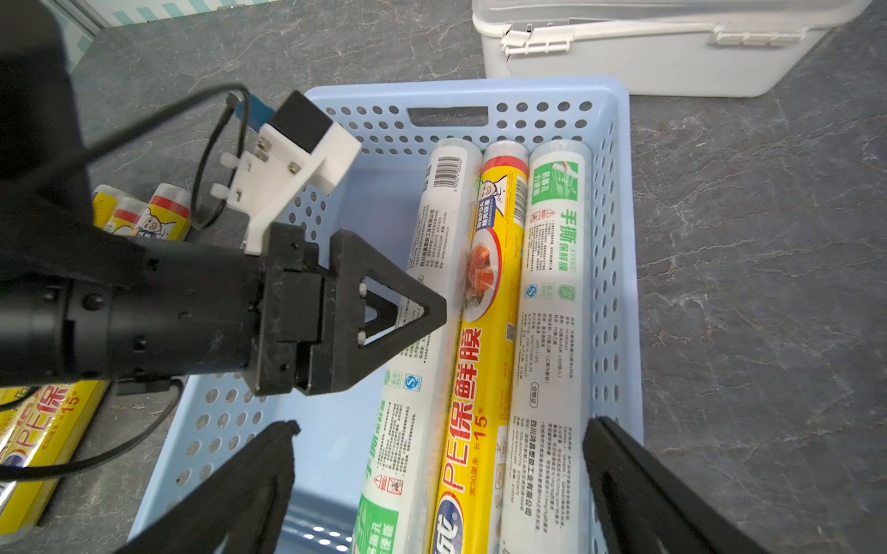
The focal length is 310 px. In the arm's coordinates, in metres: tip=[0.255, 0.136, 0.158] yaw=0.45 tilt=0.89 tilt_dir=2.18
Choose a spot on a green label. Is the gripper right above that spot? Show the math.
Green label: at (377, 520)
Where the gripper would land: (472, 430)
Gap right in the picture ≈ -0.057 m
Gap up in the picture ≈ -0.046 m
Picture right, in the arm's axes = (cos(yaw), sin(yaw)) = (cos(0.45), sin(0.45)) = (0.900, 0.435)
Picture up, in the arm's axes = (-sin(yaw), cos(yaw)) = (-0.435, 0.900)
Move = gap right · picture right + gap up · picture up = -0.057 · (0.900, 0.435) + (-0.046) · (-0.435, 0.900) = (-0.031, -0.066) m
Goal = tip + move = (0.255, 0.136) + (-0.031, -0.066) = (0.224, 0.070) m
Length of the move = √((-0.031)² + (-0.066)²) = 0.073 m
Lined up (within 0.02 m)? 0.073 ≥ 0.02, so no
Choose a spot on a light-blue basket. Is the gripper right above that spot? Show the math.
Light-blue basket: at (528, 110)
Where the gripper would land: (472, 430)
Gap right in the picture ≈ 0.054 m
Gap up in the picture ≈ 0.208 m
Picture right, in the arm's axes = (cos(yaw), sin(yaw)) = (cos(0.45), sin(0.45)) = (0.900, 0.435)
Picture up, in the arm's axes = (-sin(yaw), cos(yaw)) = (-0.435, 0.900)
Move = gap right · picture right + gap up · picture up = 0.054 · (0.900, 0.435) + 0.208 · (-0.435, 0.900) = (-0.042, 0.211) m
Goal = tip + move = (0.255, 0.136) + (-0.042, 0.211) = (0.213, 0.347) m
Length of the move = √((-0.042)² + 0.211²) = 0.215 m
Lined up (within 0.02 m)? 0.215 ≥ 0.02, so no
